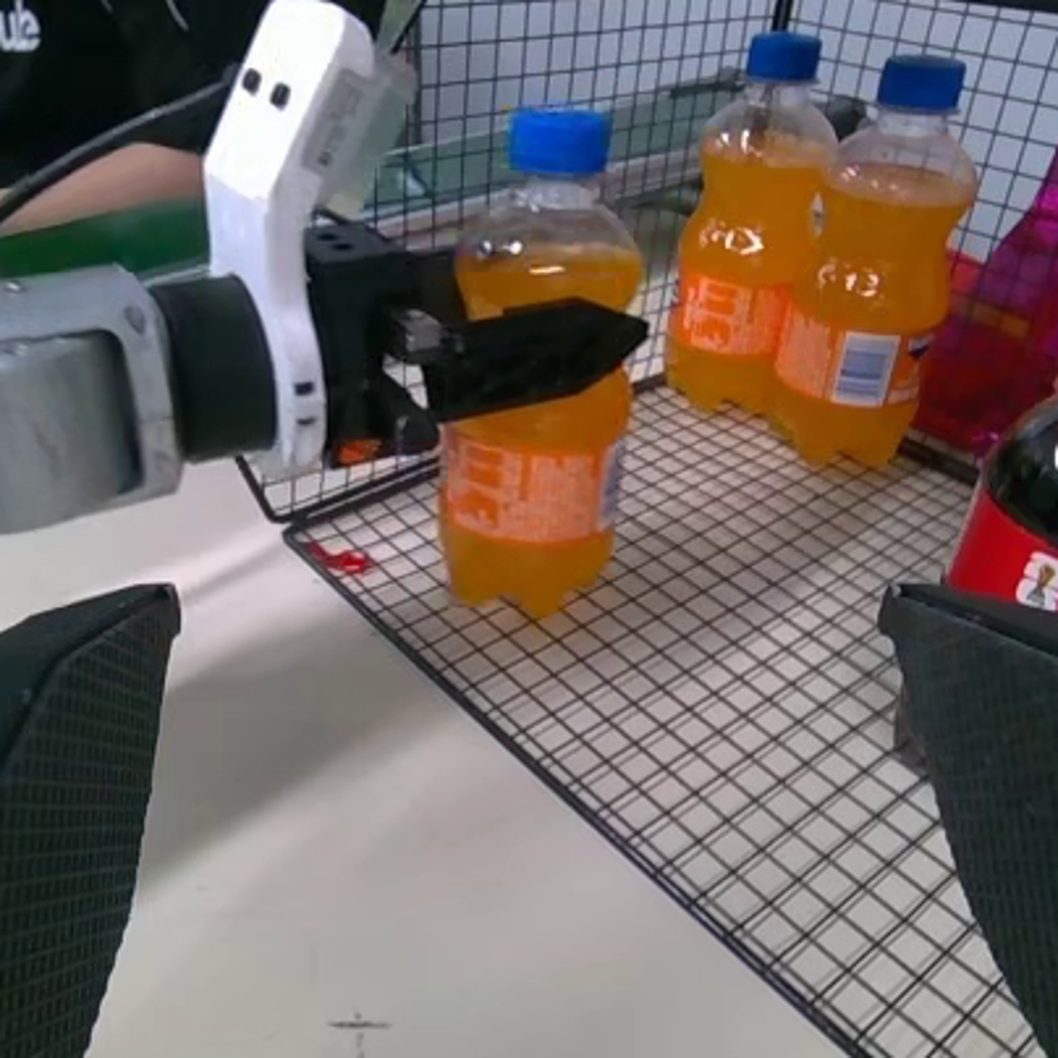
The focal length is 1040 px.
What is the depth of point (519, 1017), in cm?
25.1
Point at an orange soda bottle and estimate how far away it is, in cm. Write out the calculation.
Pixel: (870, 302)
Opposite edges: (826, 463), (937, 59)
Apparent span = √((937 - 826)² + (463 - 59)²) = 419 px
Actual span ≈ 15.8 cm
Depth = focal length · actual span / apparent span = 1040 · 15.8 / 419 = 39.2 cm
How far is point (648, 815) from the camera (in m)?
0.301
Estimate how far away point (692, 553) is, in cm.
40.4
